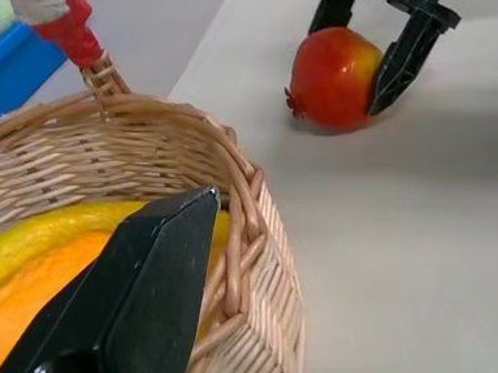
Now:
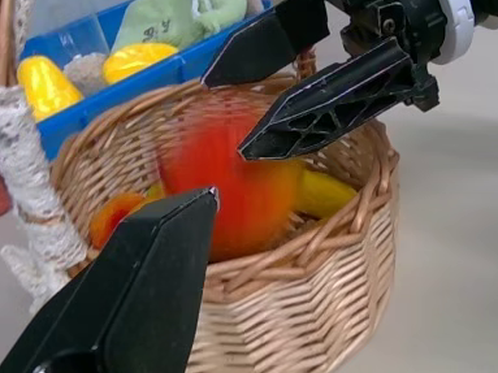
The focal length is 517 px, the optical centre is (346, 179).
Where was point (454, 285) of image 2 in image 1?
[373, 285]
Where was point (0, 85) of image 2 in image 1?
out of view
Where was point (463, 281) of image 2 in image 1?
[381, 277]
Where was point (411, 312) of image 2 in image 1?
[334, 338]
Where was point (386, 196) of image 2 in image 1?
[258, 242]
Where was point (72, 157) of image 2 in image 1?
out of view
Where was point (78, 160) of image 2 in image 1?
out of view
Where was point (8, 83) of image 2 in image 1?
out of view
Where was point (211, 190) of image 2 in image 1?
on the gripper
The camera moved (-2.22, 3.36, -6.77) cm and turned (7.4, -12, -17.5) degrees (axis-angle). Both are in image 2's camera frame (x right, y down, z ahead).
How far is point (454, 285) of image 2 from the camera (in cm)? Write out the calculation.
Same point in image 1: (373, 285)
Lens distortion: small
Without the rotation = (373, 285) rotated by (-7.4, 12, 17.5) degrees = (439, 381)
Parallax in y = 381 − 285 = 96 px
Pixels from centre = 381 − 179 = 202 px
Depth = (focal length × move down − pixels from centre × move ahead) / parallax = (517 × 3.36 − 202 × (-6.77)) / 96 = (1737.12 − (-1367.54)) / 96 = 3104.66 / 96 = 32.3 cm
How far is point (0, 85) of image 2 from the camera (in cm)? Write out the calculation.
Same point in image 1: out of view, so can't triangulate
Estimated depth ≈ 17.2 cm
